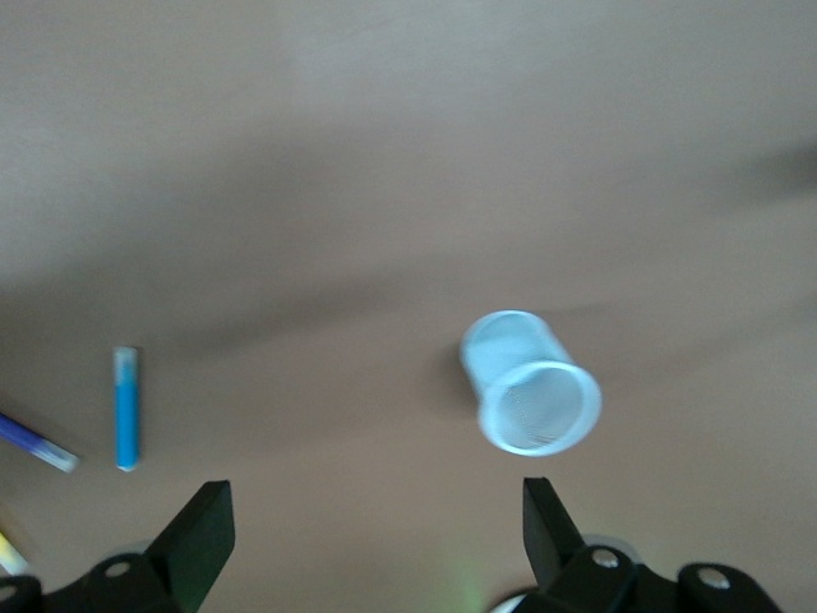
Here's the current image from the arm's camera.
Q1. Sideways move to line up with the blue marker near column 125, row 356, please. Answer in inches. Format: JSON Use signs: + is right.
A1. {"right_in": -9.5}

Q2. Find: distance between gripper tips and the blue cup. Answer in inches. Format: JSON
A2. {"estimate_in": 12.4}

